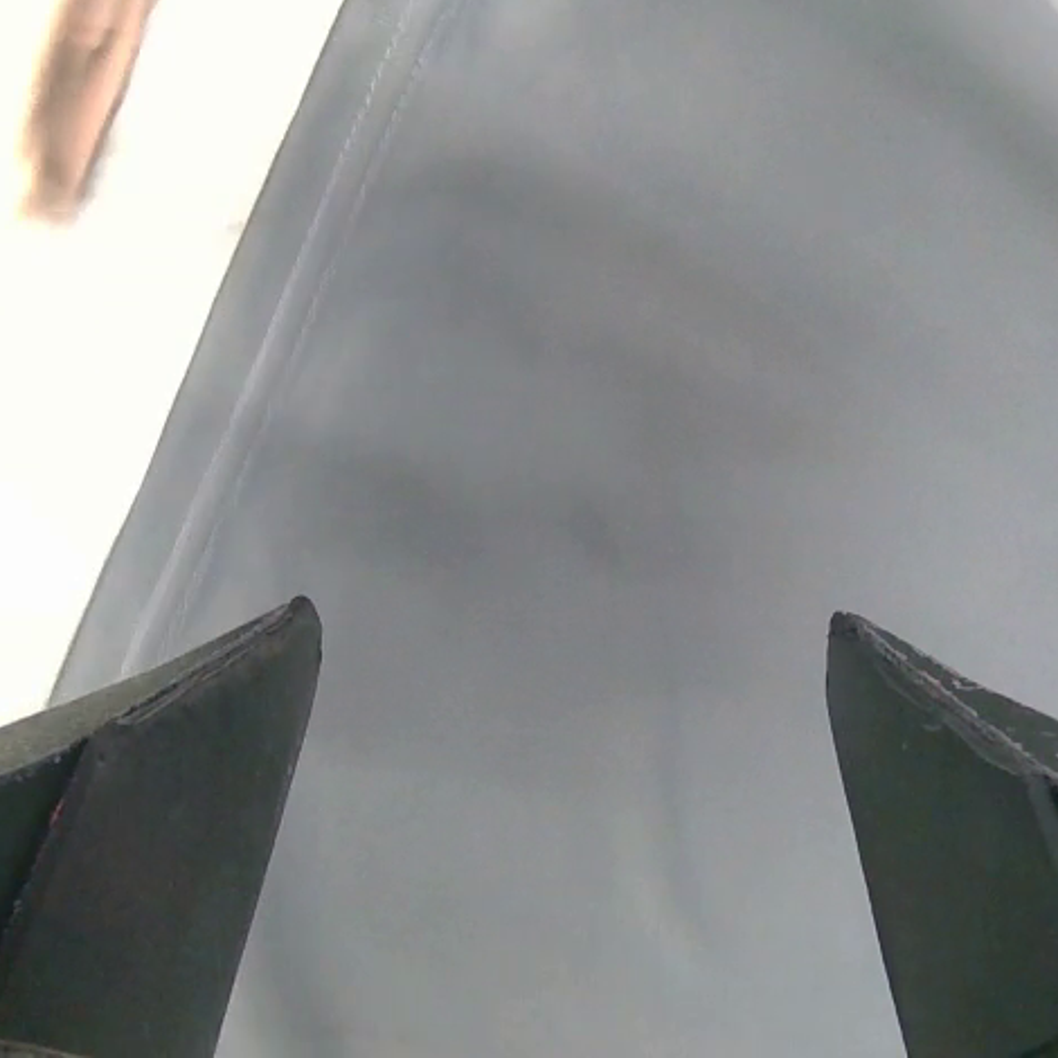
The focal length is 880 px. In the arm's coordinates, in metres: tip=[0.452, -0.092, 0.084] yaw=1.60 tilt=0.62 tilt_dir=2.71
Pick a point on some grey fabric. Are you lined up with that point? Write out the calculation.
Grey fabric: at (665, 320)
Spot straight below the gripper: (490, 500)
Error right in the picture ≈ 0.044 m
Error up in the picture ≈ 0.042 m
Picture right, in the arm's axes = (cos(yaw), sin(yaw)) = (cos(1.60), sin(1.60)) = (-0.029, 1.000)
Picture up, in the arm's axes = (-sin(yaw), cos(yaw)) = (-1.000, -0.029)
Move = error right × picture right + error up × picture up = 0.044 × (-0.029, 1.000) + 0.042 × (-1.000, -0.029) = (-0.043, 0.043) m
Goal = tip + move = (0.452, -0.092) + (-0.043, 0.043) = (0.409, -0.049) m
Length of the move = √((-0.043)² + 0.043²) = 0.061 m
Lined up (within 0.02 m)? 0.061 ≥ 0.02, so no
